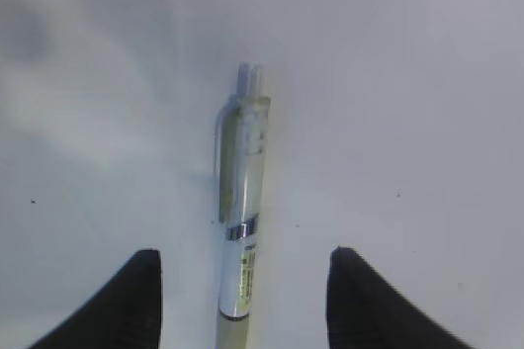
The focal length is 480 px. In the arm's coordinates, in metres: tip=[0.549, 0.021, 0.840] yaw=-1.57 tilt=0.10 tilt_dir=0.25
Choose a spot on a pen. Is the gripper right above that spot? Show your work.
Pen: at (240, 242)
Going straight down, the gripper lands at: (247, 206)
Error right in the image: about -0.002 m
Error up in the image: about -0.014 m
Image right, in the arm's axes = (cos(yaw), sin(yaw)) = (cos(-1.57), sin(-1.57)) = (0.001, -1.000)
Image up, in the arm's axes = (-sin(yaw), cos(yaw)) = (1.000, 0.001)
Move = error right * image right + error up * image up = -0.002 * (0.001, -1.000) + (-0.014) * (1.000, 0.001) = (-0.014, 0.002) m
Target = tip + move = (0.549, 0.021) + (-0.014, 0.002) = (0.535, 0.023) m
Length of the move = sqrt((-0.014)^2 + 0.002^2) = 0.014 m
Lined up (within 0.02 m)? 0.014 < 0.02, so yes
